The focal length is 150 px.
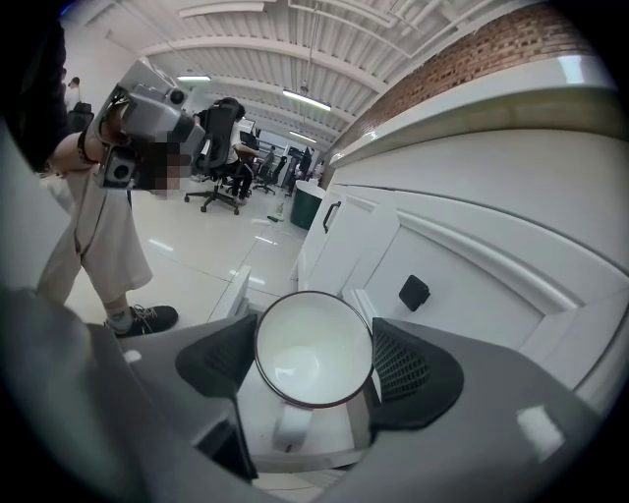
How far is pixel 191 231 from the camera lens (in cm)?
100.4

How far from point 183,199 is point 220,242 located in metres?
1.079

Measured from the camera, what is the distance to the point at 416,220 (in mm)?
167

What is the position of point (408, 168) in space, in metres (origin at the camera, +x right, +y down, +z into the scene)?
(0.155, -0.135, 0.206)

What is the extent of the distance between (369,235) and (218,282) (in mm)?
814

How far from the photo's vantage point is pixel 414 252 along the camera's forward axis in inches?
6.35

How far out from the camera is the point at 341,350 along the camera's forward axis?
9.0cm

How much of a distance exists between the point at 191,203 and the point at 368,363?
2.098m

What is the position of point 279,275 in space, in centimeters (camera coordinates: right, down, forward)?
(-25.3, 18.9, 102.7)

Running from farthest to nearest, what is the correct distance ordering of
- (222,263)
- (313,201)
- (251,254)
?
(313,201) > (251,254) > (222,263)

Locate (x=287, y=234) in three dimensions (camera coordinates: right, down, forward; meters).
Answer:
(-0.337, -0.179, 1.773)

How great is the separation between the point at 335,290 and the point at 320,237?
1.064 feet

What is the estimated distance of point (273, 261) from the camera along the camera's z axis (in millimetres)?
1152

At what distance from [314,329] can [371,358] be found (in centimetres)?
4.3

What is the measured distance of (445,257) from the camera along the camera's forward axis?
12.0 centimetres

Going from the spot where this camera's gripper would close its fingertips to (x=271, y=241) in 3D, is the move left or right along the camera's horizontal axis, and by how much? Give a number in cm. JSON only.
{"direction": "left", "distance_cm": 42.8}

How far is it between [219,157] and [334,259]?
5.840ft

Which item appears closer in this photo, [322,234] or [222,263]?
[322,234]

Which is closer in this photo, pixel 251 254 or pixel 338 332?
pixel 338 332

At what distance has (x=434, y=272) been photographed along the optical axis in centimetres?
12.8

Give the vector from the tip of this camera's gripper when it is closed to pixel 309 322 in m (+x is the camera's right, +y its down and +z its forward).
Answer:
(0.003, -0.002, -0.010)

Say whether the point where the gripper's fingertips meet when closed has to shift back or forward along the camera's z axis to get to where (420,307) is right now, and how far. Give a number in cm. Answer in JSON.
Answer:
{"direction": "forward", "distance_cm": 2.5}

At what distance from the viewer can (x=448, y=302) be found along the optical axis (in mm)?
104

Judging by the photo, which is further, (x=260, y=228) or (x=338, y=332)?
(x=260, y=228)

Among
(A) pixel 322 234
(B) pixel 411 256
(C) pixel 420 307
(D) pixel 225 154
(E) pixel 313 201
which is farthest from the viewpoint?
(E) pixel 313 201

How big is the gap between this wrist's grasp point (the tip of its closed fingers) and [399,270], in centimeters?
13.8

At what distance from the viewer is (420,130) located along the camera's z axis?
159 mm
